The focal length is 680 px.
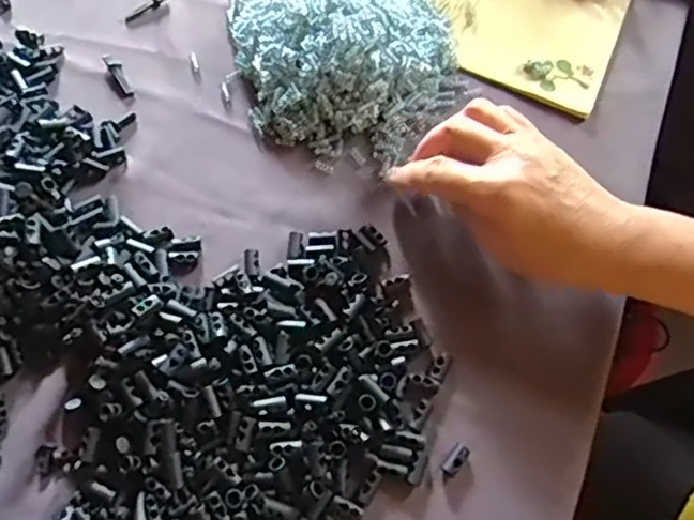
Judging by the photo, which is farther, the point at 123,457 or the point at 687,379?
the point at 687,379

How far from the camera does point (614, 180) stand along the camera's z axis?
480mm

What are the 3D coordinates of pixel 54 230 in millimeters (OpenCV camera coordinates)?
(-179, -19, 413)

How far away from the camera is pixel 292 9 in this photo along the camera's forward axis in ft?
1.535

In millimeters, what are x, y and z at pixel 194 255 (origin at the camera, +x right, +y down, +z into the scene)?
(-96, -4, 429)

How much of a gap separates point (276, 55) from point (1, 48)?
19.8cm

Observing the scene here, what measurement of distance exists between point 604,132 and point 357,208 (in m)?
0.190

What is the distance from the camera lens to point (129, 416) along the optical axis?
0.381 metres

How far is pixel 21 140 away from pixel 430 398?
30.4 cm

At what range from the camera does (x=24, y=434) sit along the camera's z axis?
1.264ft

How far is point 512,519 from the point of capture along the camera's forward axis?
0.392m

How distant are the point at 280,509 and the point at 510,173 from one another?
222 mm

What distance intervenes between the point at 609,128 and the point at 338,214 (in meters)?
0.208

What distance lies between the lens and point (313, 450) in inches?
15.06

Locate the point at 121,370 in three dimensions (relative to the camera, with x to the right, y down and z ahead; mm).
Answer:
(-126, 61, 384)

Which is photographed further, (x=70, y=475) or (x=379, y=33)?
(x=379, y=33)

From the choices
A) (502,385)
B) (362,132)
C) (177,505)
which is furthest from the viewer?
(362,132)

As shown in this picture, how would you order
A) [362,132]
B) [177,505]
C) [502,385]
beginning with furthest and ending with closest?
[362,132] → [502,385] → [177,505]

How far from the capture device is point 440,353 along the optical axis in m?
0.417

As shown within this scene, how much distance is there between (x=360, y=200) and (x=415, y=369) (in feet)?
0.380

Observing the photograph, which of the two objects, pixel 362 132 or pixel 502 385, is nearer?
pixel 502 385

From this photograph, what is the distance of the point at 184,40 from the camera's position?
1.620 feet

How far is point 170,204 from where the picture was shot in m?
0.444
